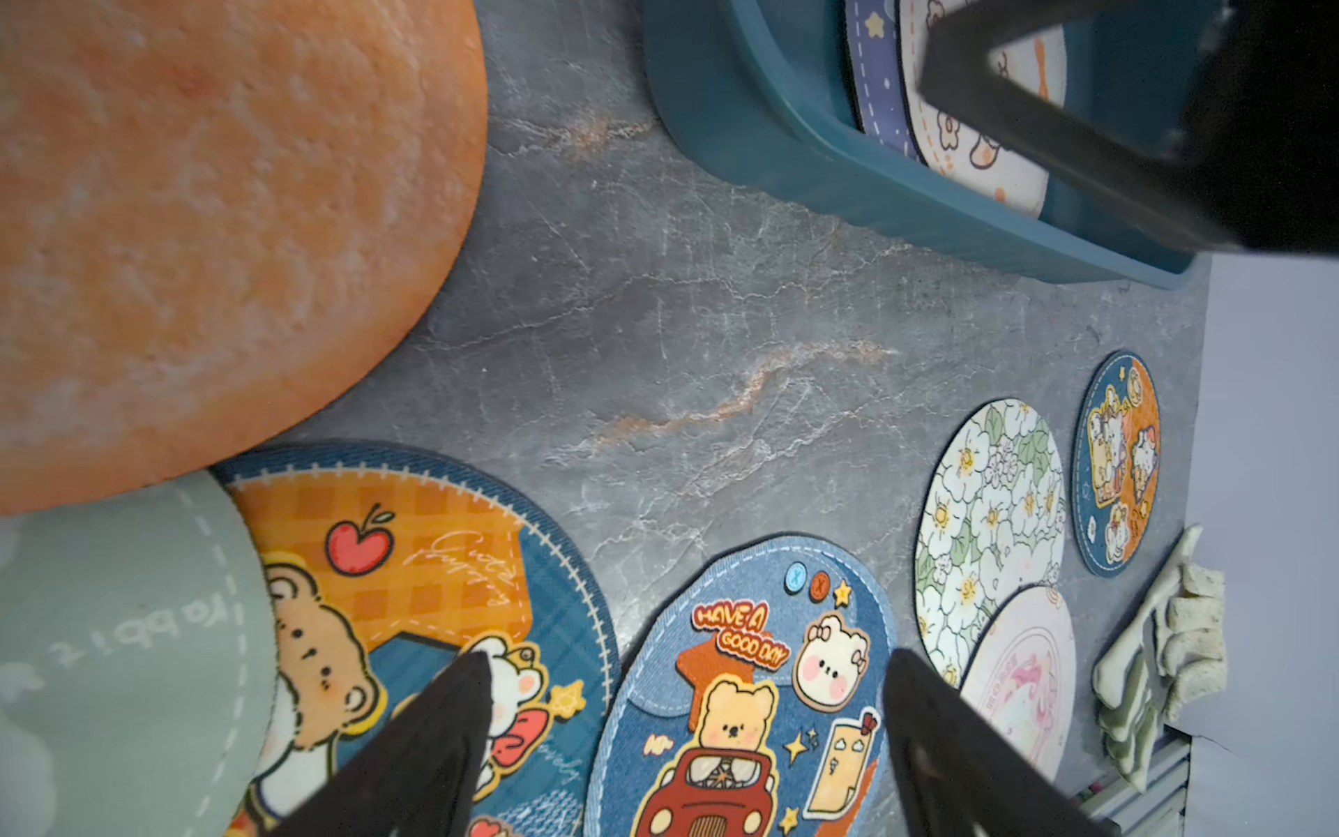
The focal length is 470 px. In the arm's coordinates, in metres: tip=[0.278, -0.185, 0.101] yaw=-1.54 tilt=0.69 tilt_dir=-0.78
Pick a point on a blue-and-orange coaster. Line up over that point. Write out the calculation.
Blue-and-orange coaster: pixel (420, 568)
Going straight down, the gripper lands at: (552, 562)
Gap right in the image ≈ -0.041 m
Gap up in the image ≈ 0.004 m
Image right, in the arm's axes = (cos(yaw), sin(yaw)) = (cos(-1.54), sin(-1.54)) = (0.031, -1.000)
Image up, in the arm's axes = (-sin(yaw), cos(yaw)) = (1.000, 0.031)
Move = gap right × image right + gap up × image up = -0.041 × (0.031, -1.000) + 0.004 × (1.000, 0.031) = (0.003, 0.041) m
New position = tip + move = (0.278, -0.185) + (0.003, 0.041) = (0.281, -0.144) m
Length of the move = √(0.003² + 0.041²) = 0.041 m
Already lined up (within 0.02 m)? 0.041 ≥ 0.02, so no
